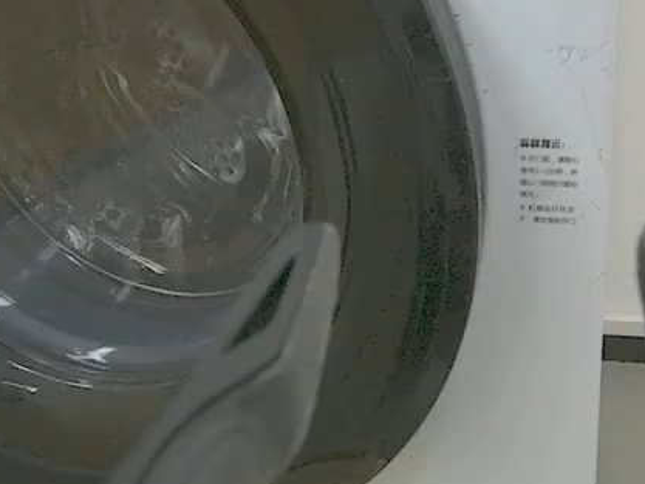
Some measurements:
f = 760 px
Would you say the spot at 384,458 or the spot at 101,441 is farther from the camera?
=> The spot at 101,441.
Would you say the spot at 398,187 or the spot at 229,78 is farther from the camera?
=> The spot at 229,78.
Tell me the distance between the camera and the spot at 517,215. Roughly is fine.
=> Roughly 378 mm.
